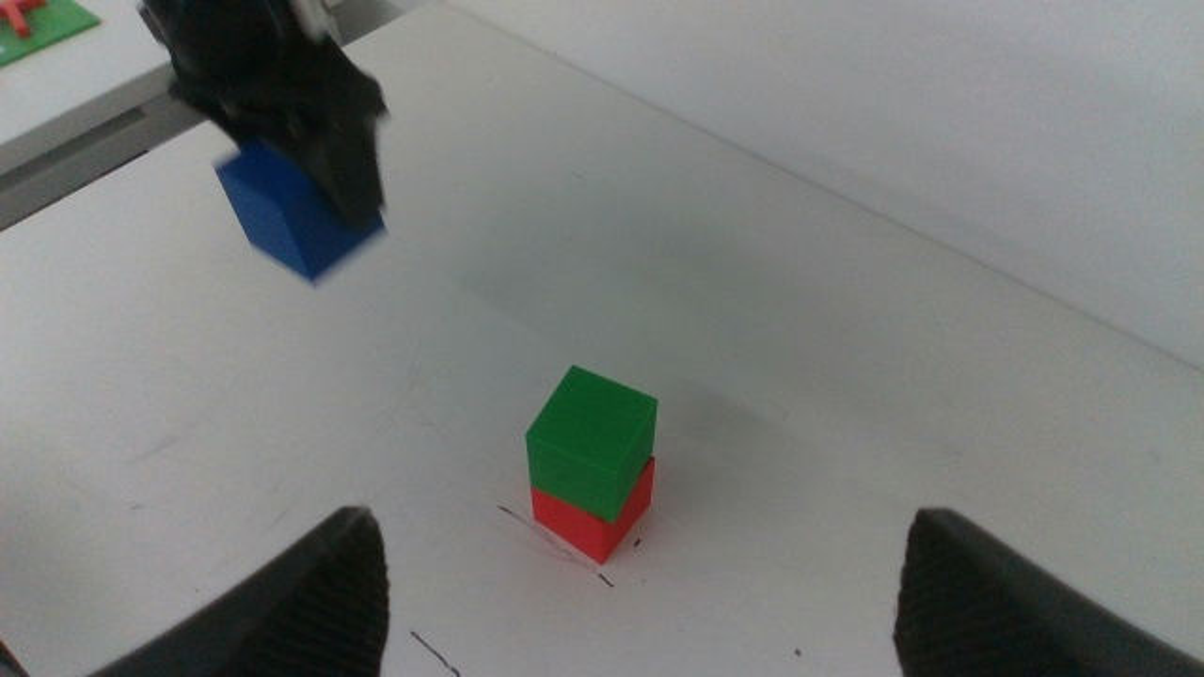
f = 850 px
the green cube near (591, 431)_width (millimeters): 59
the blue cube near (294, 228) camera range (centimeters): 38.1
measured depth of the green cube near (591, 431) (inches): 16.4
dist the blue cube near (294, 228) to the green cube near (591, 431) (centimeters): 16.7
